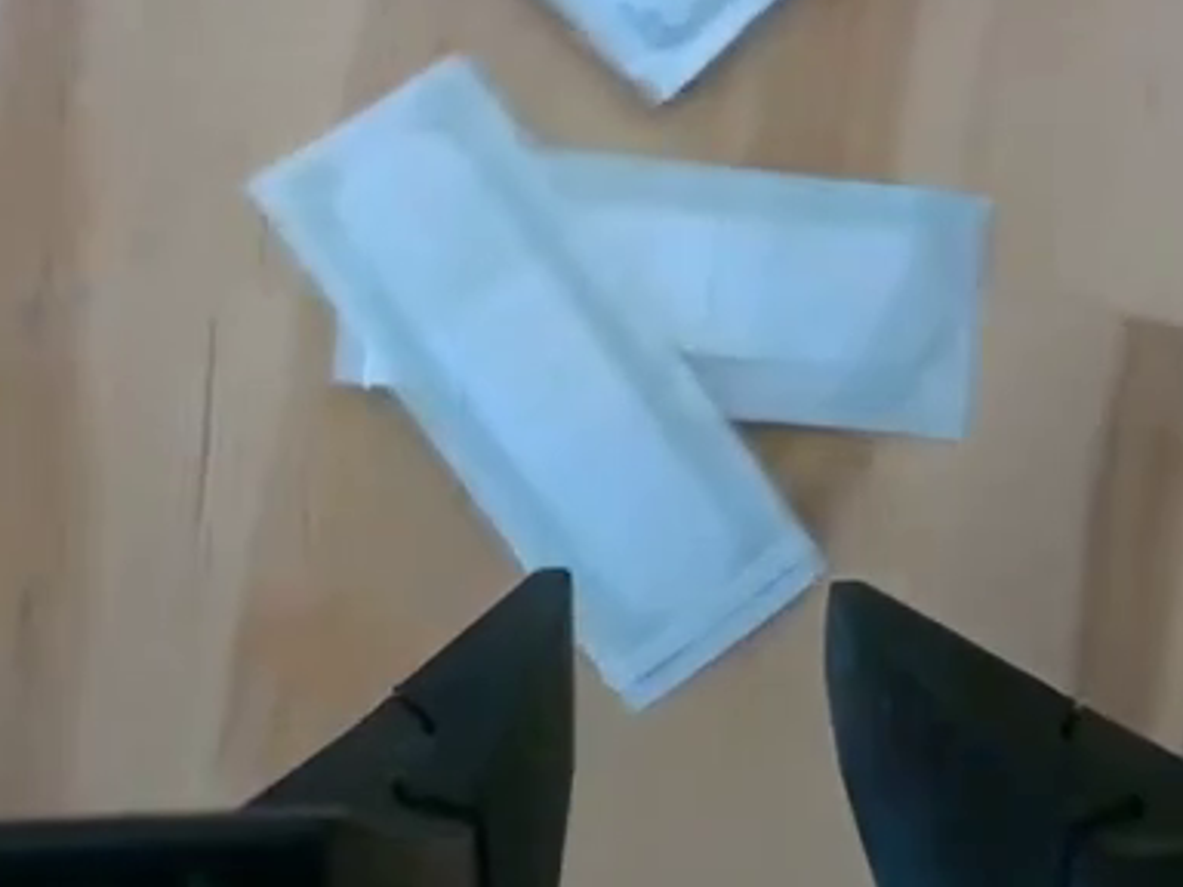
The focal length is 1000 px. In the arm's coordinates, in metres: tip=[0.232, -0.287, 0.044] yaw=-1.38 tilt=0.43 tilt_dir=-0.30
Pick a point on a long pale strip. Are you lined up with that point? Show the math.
Long pale strip: at (608, 472)
Where the gripper would land: (651, 590)
Error right in the picture ≈ -0.006 m
Error up in the picture ≈ 0.016 m
Picture right, in the arm's axes = (cos(yaw), sin(yaw)) = (cos(-1.38), sin(-1.38)) = (0.190, -0.982)
Picture up, in the arm's axes = (-sin(yaw), cos(yaw)) = (0.982, 0.190)
Move = error right × picture right + error up × picture up = -0.006 × (0.190, -0.982) + 0.016 × (0.982, 0.190) = (0.015, 0.009) m
New position = tip + move = (0.232, -0.287) + (0.015, 0.009) = (0.247, -0.278) m
Length of the move = √(0.015² + 0.009²) = 0.017 m
Lined up (within 0.02 m)? 0.017 < 0.02, so yes
